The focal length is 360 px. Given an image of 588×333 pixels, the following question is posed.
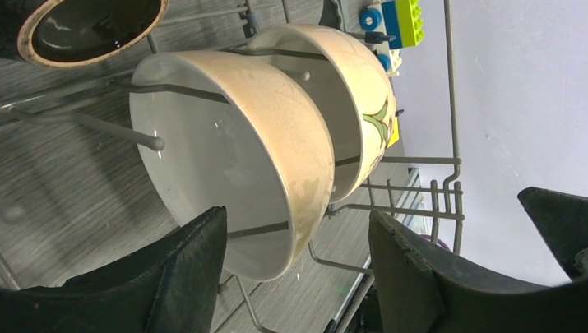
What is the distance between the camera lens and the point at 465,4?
19.85 inches

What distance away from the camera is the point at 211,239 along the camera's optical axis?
12.2cm

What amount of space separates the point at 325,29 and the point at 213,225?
0.433 feet

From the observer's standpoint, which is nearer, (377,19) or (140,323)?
(140,323)

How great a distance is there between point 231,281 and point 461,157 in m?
0.497

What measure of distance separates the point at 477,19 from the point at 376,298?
422 millimetres

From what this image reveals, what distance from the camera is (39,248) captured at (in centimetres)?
18.7

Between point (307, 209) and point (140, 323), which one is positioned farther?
point (307, 209)

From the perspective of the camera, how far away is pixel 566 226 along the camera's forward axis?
10.06 inches

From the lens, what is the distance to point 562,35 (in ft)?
1.533

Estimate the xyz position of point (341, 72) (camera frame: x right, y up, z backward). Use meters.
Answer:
(0.024, 0.047, -0.177)

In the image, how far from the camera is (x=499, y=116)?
561mm

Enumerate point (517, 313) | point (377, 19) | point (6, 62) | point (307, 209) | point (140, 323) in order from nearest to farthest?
point (517, 313), point (140, 323), point (307, 209), point (6, 62), point (377, 19)

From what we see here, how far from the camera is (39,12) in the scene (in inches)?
3.94

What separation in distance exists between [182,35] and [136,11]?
13.4cm

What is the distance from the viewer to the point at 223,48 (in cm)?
28.6

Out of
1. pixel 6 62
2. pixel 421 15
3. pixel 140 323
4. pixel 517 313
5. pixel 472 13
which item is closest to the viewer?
pixel 517 313

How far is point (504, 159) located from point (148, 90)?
0.605 meters

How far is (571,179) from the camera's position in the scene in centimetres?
55.3

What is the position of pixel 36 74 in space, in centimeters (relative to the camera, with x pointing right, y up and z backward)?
(-13.2, 4.7, -18.4)

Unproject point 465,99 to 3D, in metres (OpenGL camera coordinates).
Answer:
(0.280, 0.110, -0.575)

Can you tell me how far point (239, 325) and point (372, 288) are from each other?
243 millimetres

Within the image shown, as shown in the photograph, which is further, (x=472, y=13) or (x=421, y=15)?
(x=421, y=15)
